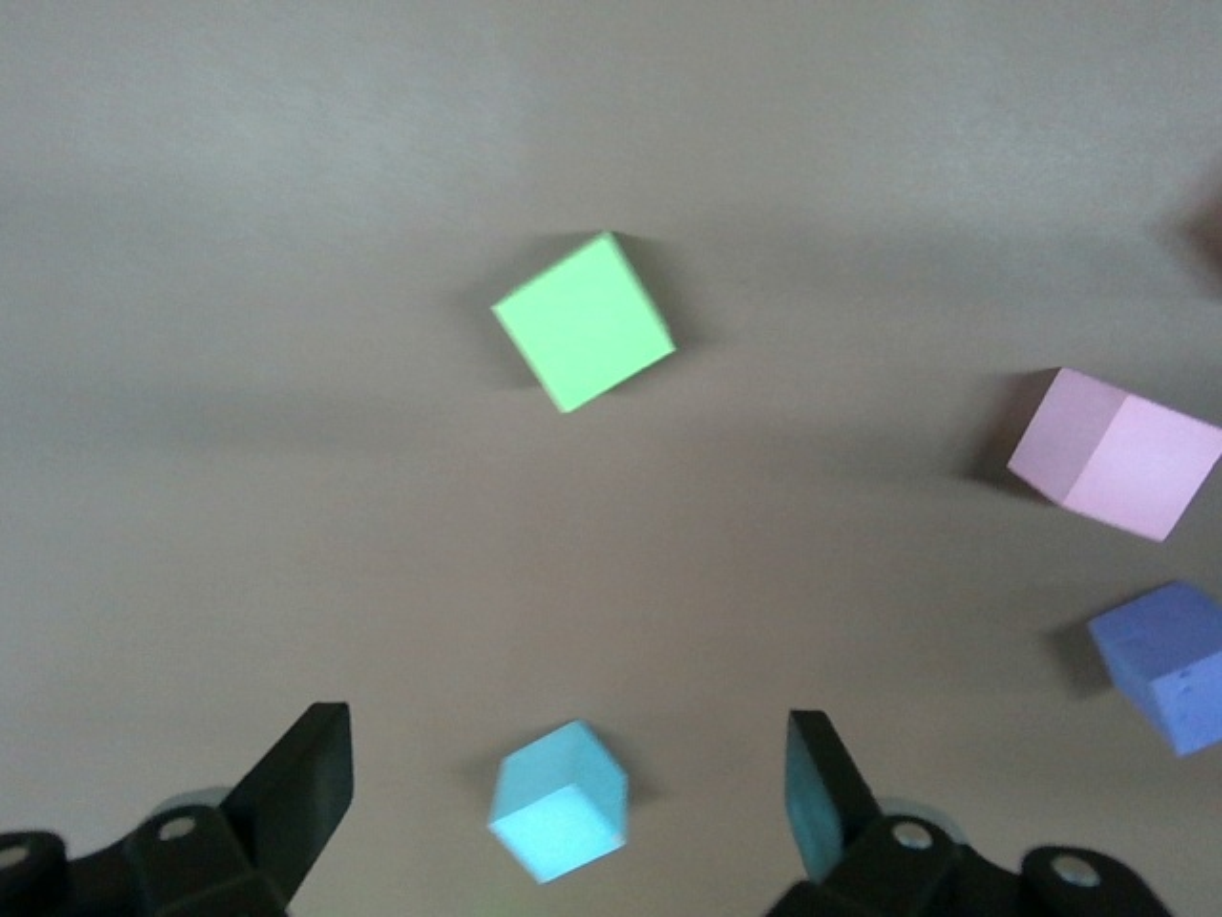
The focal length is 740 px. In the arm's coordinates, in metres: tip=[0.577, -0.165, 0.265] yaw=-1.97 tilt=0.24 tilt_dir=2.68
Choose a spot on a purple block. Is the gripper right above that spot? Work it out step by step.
Purple block: at (1121, 459)
Spot straight below the gripper: (605, 422)
Gap right in the picture ≈ 0.256 m
Gap up in the picture ≈ -0.006 m
Picture right, in the arm's axes = (cos(yaw), sin(yaw)) = (cos(-1.97), sin(-1.97)) = (-0.389, -0.921)
Picture up, in the arm's axes = (-sin(yaw), cos(yaw)) = (0.921, -0.389)
Move = gap right × picture right + gap up × picture up = 0.256 × (-0.389, -0.921) + (-0.006) × (0.921, -0.389) = (-0.105, -0.233) m
New position = tip + move = (0.577, -0.165) + (-0.105, -0.233) = (0.472, -0.398) m
Length of the move = √((-0.105)² + (-0.233)²) = 0.256 m
Lined up (within 0.02 m)? 0.256 ≥ 0.02, so no
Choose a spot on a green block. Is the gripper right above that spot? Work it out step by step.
Green block: at (583, 323)
Spot straight below the gripper: (605, 422)
Gap right in the picture ≈ -0.008 m
Gap up in the picture ≈ 0.065 m
Picture right, in the arm's axes = (cos(yaw), sin(yaw)) = (cos(-1.97), sin(-1.97)) = (-0.389, -0.921)
Picture up, in the arm's axes = (-sin(yaw), cos(yaw)) = (0.921, -0.389)
Move = gap right × picture right + gap up × picture up = -0.008 × (-0.389, -0.921) + 0.065 × (0.921, -0.389) = (0.063, -0.018) m
New position = tip + move = (0.577, -0.165) + (0.063, -0.018) = (0.640, -0.183) m
Length of the move = √(0.063² + (-0.018)²) = 0.066 m
Lined up (within 0.02 m)? 0.066 ≥ 0.02, so no
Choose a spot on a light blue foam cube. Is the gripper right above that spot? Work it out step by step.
Light blue foam cube: at (558, 816)
Spot straight below the gripper: (605, 422)
Gap right in the picture ≈ -0.034 m
Gap up in the picture ≈ -0.234 m
Picture right, in the arm's axes = (cos(yaw), sin(yaw)) = (cos(-1.97), sin(-1.97)) = (-0.389, -0.921)
Picture up, in the arm's axes = (-sin(yaw), cos(yaw)) = (0.921, -0.389)
Move = gap right × picture right + gap up × picture up = -0.034 × (-0.389, -0.921) + (-0.234) × (0.921, -0.389) = (-0.202, 0.122) m
New position = tip + move = (0.577, -0.165) + (-0.202, 0.122) = (0.375, -0.043) m
Length of the move = √((-0.202)² + 0.122²) = 0.236 m
Lined up (within 0.02 m)? 0.236 ≥ 0.02, so no
